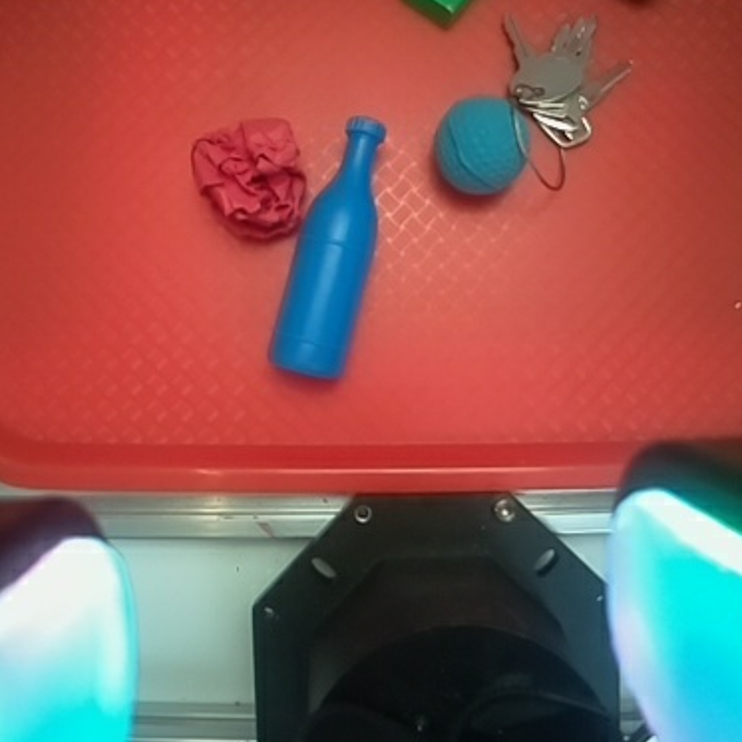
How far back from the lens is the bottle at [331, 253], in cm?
Around 27.2 centimeters
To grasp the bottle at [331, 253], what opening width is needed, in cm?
Around 3.2 centimeters
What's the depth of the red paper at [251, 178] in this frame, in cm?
Around 27.0 centimeters
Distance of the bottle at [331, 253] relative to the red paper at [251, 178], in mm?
Around 45 millimeters
